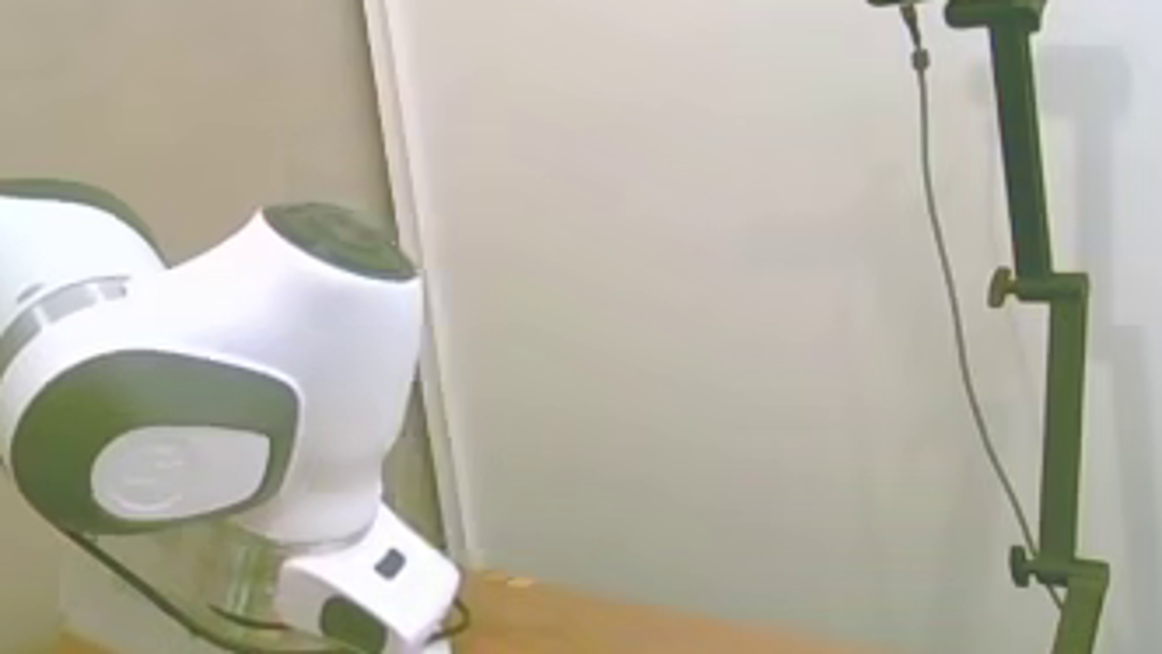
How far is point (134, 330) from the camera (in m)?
0.508
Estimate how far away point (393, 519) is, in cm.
64.4
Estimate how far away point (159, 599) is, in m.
0.655
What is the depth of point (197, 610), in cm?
65.0
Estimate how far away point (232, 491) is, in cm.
53.6
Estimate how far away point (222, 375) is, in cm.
51.8
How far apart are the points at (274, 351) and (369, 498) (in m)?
0.097
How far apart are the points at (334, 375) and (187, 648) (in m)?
0.188
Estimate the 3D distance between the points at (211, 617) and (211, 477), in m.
0.145
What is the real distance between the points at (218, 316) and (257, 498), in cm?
7.5
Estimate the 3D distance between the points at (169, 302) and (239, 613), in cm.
16.9
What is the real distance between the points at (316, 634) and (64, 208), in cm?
21.6
